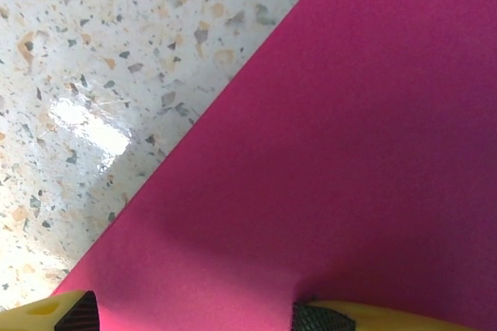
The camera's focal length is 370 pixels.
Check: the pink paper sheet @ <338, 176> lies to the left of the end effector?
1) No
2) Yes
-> 1
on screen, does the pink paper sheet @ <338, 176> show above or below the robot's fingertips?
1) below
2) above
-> 2
